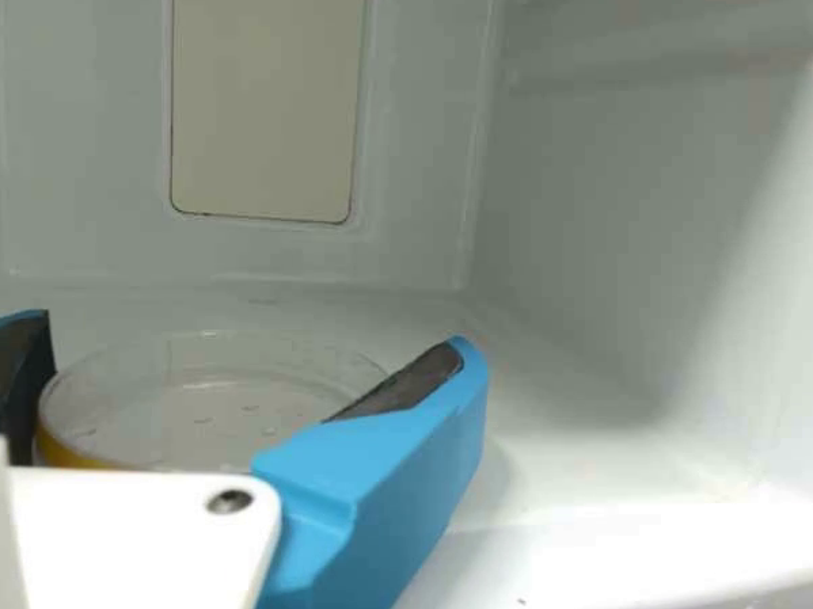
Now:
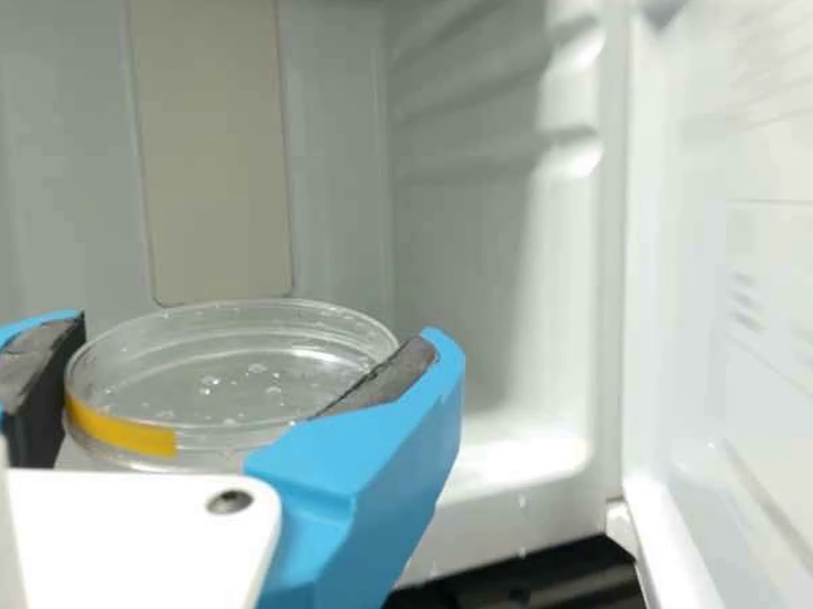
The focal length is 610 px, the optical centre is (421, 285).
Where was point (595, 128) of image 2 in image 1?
out of view
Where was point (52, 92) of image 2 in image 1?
out of view
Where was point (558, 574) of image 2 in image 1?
out of view
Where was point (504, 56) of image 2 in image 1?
out of view
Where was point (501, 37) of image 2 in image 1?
out of view
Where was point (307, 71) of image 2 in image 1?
out of view
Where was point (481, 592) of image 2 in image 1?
out of view
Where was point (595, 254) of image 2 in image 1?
out of view
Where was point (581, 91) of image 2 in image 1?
out of view
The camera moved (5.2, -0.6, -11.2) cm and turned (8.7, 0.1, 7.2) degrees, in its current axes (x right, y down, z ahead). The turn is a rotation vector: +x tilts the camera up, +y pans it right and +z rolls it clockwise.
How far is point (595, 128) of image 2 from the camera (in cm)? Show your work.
Match in image 1: out of view, so can't triangulate
Depth by eye ≈ 24.0 cm
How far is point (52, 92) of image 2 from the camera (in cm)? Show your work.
Match in image 1: out of view, so can't triangulate
Depth by eye ≈ 40.3 cm
